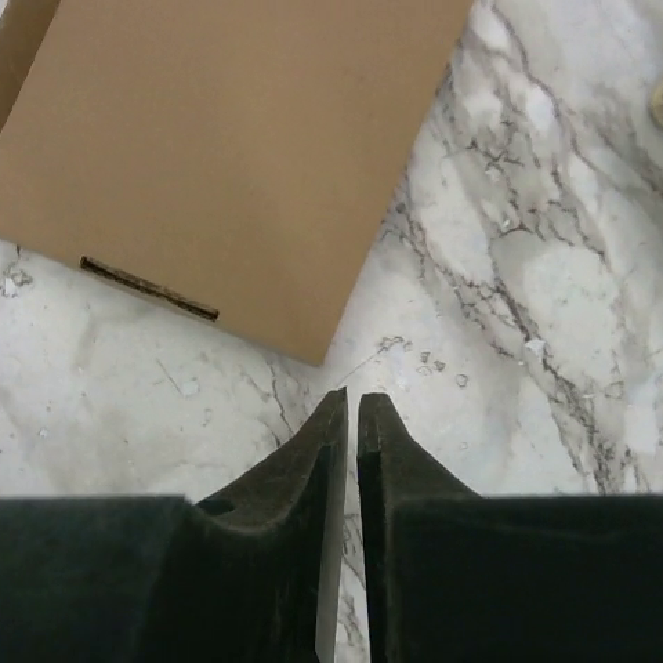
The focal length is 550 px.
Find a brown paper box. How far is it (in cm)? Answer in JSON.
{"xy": [203, 155], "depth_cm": 19.0}
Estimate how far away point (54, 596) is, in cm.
3.0
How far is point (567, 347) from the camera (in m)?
0.24
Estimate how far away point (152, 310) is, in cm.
21.9
